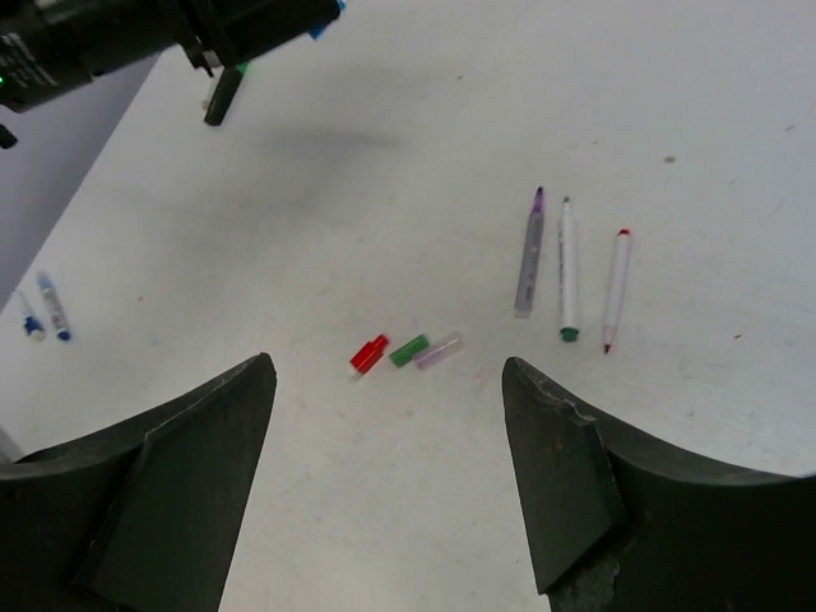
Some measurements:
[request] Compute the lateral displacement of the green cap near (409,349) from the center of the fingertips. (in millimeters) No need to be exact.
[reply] right by 6 mm
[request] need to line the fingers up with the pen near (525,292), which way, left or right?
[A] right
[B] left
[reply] A
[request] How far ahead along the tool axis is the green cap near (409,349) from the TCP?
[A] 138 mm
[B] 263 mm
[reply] A
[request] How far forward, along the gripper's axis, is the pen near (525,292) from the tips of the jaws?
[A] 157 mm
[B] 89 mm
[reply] A
